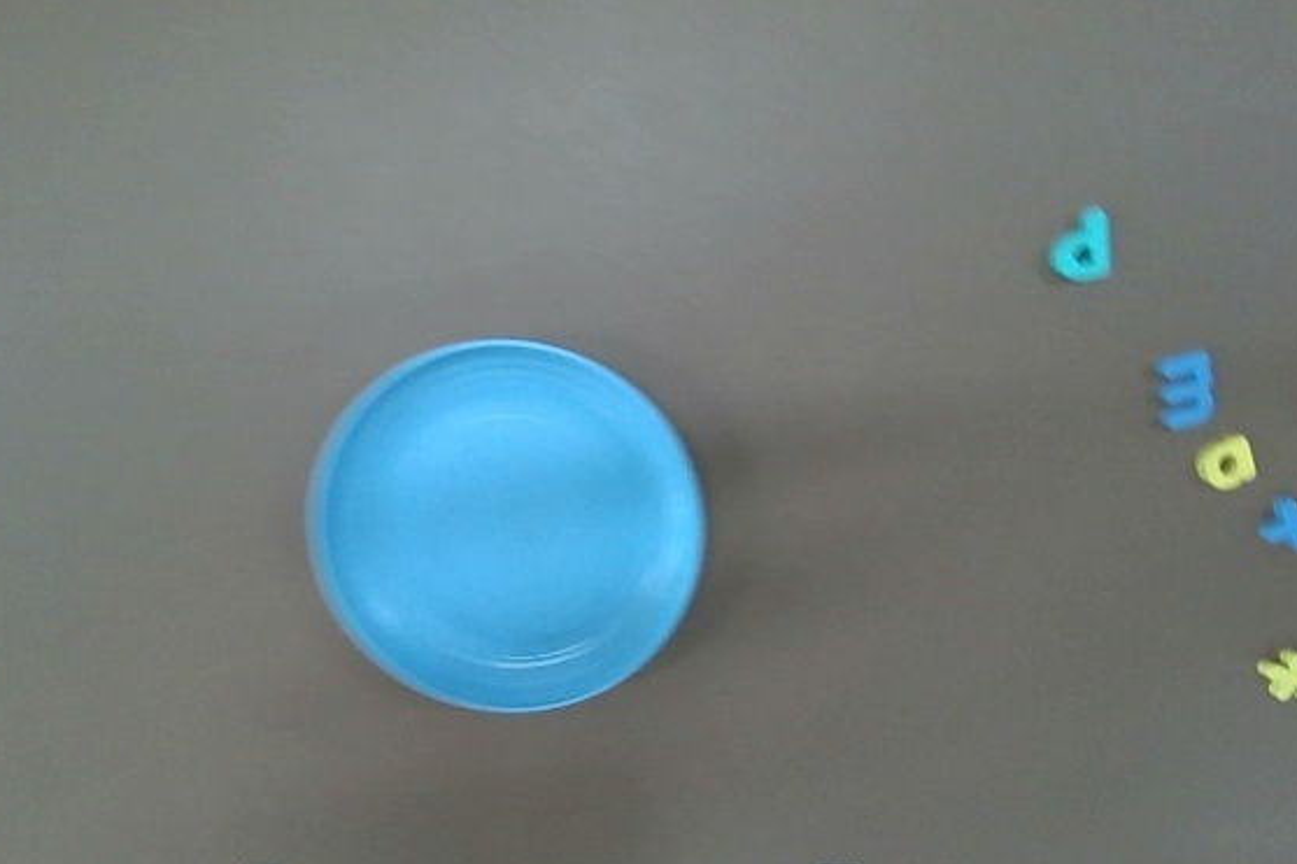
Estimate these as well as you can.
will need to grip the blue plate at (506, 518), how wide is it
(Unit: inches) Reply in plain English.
To fit around the blue plate at (506, 518), the fingers should spread 7.9 in.

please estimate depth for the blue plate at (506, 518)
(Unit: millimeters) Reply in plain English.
The range from the camera to the blue plate at (506, 518) is 478 mm.

